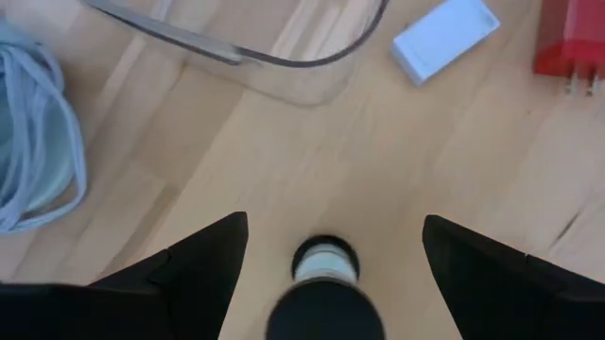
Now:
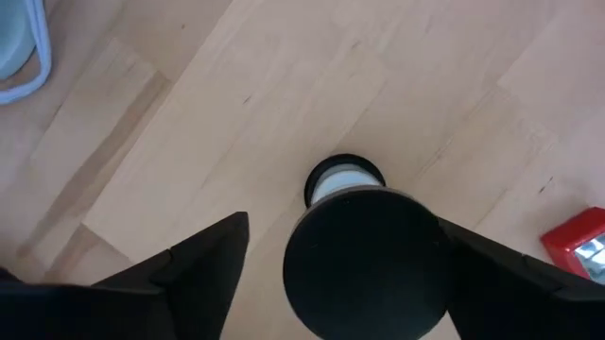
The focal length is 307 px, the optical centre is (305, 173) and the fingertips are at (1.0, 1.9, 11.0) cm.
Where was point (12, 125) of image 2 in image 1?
[51, 238]
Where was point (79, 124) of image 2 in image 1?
[106, 232]
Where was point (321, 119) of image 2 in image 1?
[298, 209]
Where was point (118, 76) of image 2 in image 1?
[137, 190]
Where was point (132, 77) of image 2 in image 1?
[148, 191]
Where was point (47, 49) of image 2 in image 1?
[84, 174]
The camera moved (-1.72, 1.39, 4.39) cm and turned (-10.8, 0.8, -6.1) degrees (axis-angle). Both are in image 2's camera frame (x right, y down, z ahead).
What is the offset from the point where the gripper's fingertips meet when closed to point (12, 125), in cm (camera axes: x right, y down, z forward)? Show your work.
Match in image 1: (51, 238)
Lens distortion: small
With the camera's turn undone = (51, 238) rotated by (10.8, -0.8, 6.1) degrees = (45, 152)
Parallax in x = 45 − 12 = 33 px
Pixels from centre = 45 − 305 = -260 px
Depth = (focal length × move right − pixels from centre × move ahead) ÷ parallax = (307 × (-1.72) − (-260) × 4.39) ÷ 33 = (-528.04 − (-1141.4)) ÷ 33 = 613.36 ÷ 33 = 18.6 cm
Right of the camera ≈ -18.0 cm
Down from the camera ≈ -2.9 cm
Offset = (right, down, depth) − fingertips = (-18.0, -2.9, 18.6) − (1.0, 1.9, 11.0) = (-19.0, -4.8, 7.6) cm
Between the fingers? no
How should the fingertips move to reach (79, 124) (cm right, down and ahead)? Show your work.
Match in image 1: (106, 232)
Lens distortion: small, but the shift is too small to rely on once the turn is undone
Depth ≈ 17.9 cm
Right of the camera = (x − centre x) × depth ÷ focal length = (79 − 305) × 17.9 ÷ 307 = -13.2 cm
Down from the camera = (y − centre y) × depth ÷ focal length = (124 − 173) × 17.9 ÷ 307 = -2.9 cm
Offset = (right, down, depth) − fingertips = (-13.2, -2.9, 17.9) − (1.0, 1.9, 11.0) = (-14.2, -4.8, 6.9) cm
Between the fingers? no
